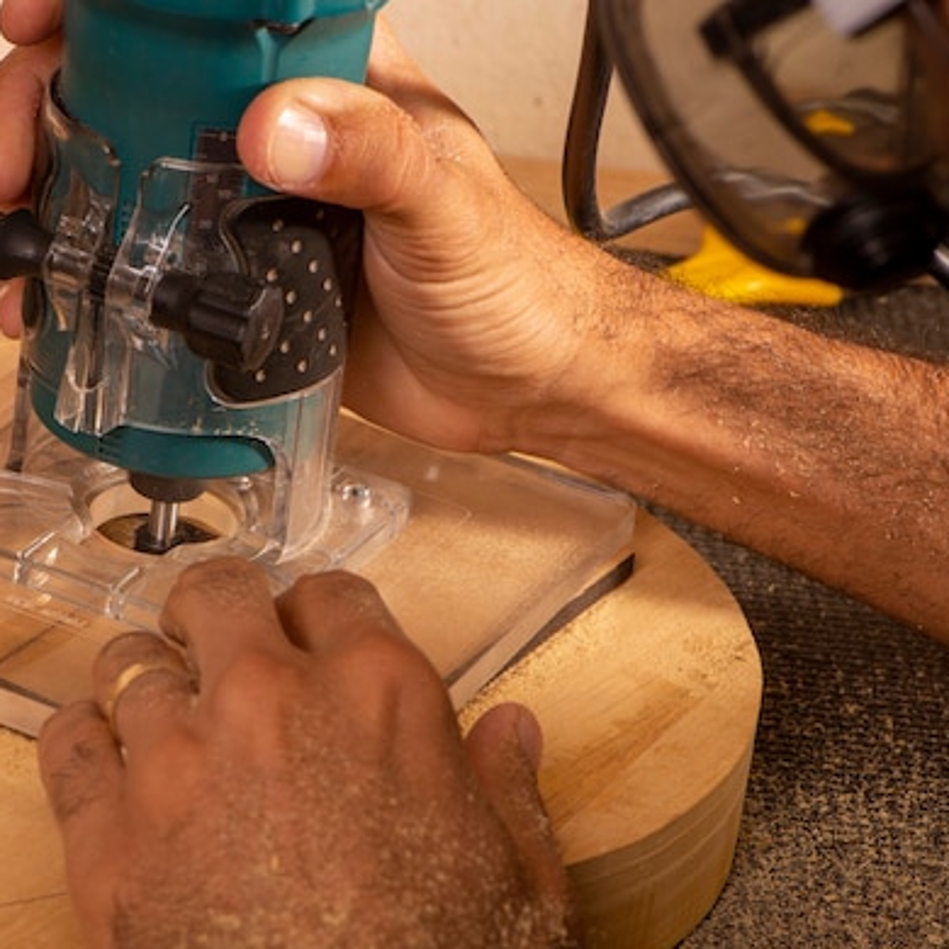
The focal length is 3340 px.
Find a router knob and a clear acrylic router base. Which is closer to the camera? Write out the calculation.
Router knob: pixel (220, 315), depth ≈ 67.7 cm
Clear acrylic router base: pixel (66, 585), depth ≈ 75.0 cm
Depths: 67.7 < 75.0
Answer: router knob
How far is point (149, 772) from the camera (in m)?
0.653
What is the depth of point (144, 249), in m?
0.690
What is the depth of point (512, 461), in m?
0.829
